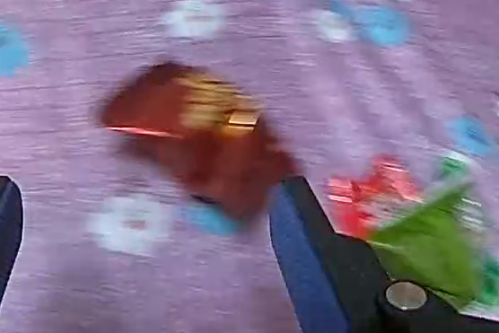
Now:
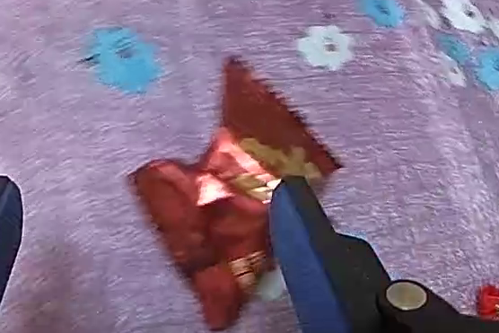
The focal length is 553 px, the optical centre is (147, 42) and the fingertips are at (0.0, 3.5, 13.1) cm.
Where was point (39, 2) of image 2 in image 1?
out of view
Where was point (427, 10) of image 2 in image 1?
out of view
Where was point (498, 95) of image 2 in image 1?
[386, 51]
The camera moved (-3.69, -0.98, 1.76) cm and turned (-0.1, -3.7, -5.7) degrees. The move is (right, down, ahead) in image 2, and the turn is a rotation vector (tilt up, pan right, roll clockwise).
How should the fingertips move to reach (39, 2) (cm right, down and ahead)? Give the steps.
Match in image 1: out of view, so can't triangulate
Depth ≈ 20.2 cm
Right of the camera = (x − centre x) × depth / focal length = (39 − 147) × 20.2 / 553 = -3.9 cm
Down from the camera = (y − centre y) × depth / focal length = (2 − 42) × 20.2 / 553 = -1.5 cm
Offset = (right, down, depth) − fingertips = (-3.9, -1.5, 20.2) − (0.0, 3.5, 13.1) = (-3.9, -5.0, 7.1) cm
Between the fingers? no
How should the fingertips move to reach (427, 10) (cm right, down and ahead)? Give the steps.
Match in image 1: out of view, so can't triangulate
Depth ≈ 25.0 cm
Right of the camera ≈ 14.0 cm
Down from the camera ≈ -1.6 cm
Offset = (right, down, depth) − fingertips = (14.0, -1.6, 25.0) − (0.0, 3.5, 13.1) = (14.0, -5.1, 11.9) cm
Between the fingers? no
